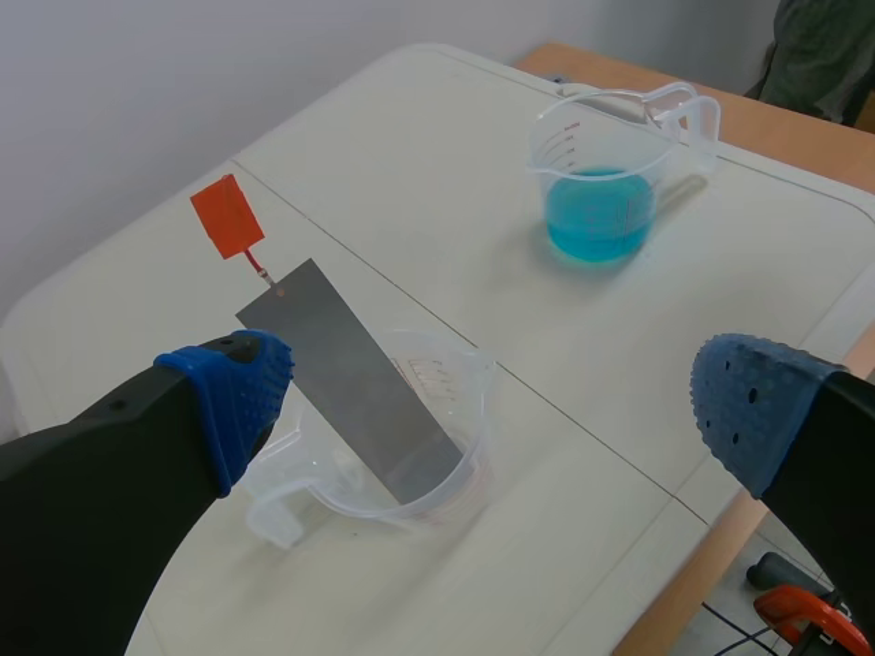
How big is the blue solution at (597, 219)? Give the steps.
Physical size ≈ 6.9 cm
Edge pixels: (547, 221), (651, 217)
Size in pixels = √((651 - 547)² + (221 - 217)²) = 104 px
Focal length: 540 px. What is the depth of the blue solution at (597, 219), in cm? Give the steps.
Depth = focal length · physical size / size in pixels = 540 · 6.9 / 104 = 35.8 cm
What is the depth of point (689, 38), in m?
1.313
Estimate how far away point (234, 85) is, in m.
0.660
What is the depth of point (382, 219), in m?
0.446
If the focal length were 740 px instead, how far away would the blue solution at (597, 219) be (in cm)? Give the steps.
Depth = focal length · physical size / size in pixels = 740 · 6.9 / 104 = 49.1 cm
